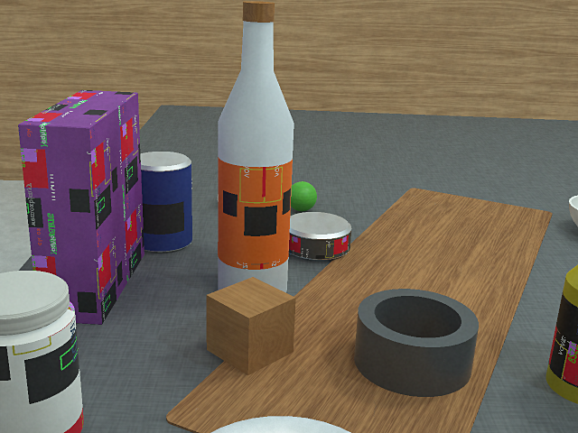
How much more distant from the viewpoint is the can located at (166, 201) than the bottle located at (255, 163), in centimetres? 14.0 cm.
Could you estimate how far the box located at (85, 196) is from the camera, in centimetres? 62.2 cm.
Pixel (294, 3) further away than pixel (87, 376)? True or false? True.
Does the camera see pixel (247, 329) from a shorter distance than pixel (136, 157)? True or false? True.
